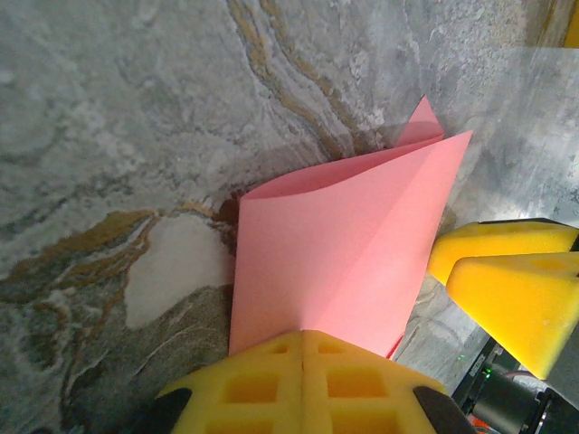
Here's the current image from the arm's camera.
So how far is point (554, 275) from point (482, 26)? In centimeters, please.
8.1 cm
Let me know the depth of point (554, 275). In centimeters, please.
10.8 cm
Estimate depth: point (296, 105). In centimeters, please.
6.5 cm
